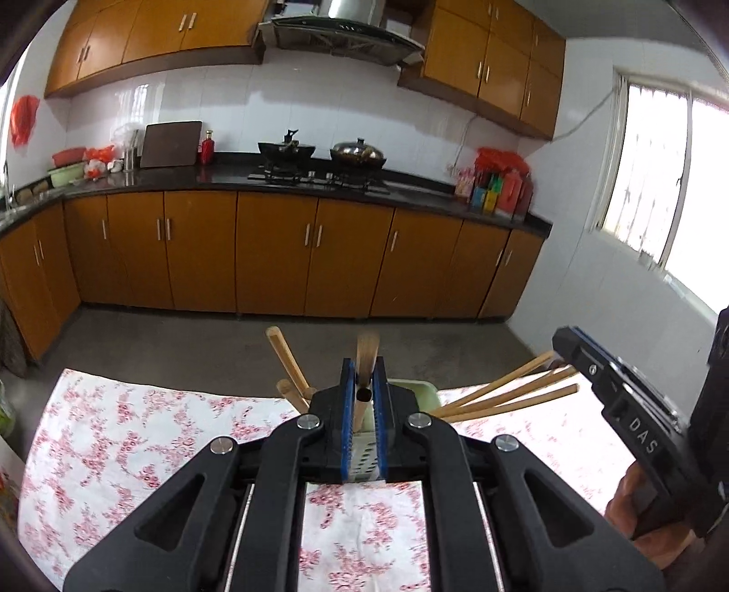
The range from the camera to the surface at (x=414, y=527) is 0.25 m.
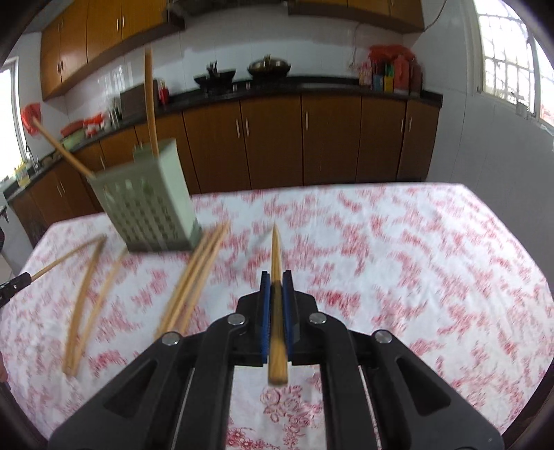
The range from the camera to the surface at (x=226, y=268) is 0.25 m.
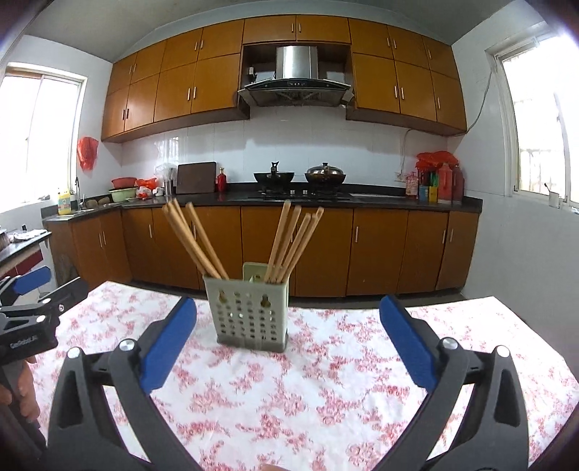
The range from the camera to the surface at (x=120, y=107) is 1.45 m.
